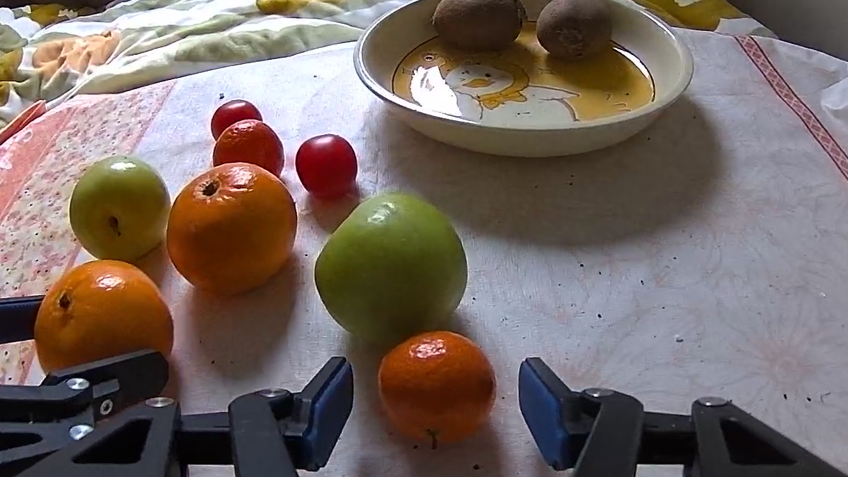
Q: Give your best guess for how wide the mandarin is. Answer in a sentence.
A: The physical width of the mandarin comes out to 0.04 metres.
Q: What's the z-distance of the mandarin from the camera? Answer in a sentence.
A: In this image, the depth of the mandarin is roughly 0.15 metres.
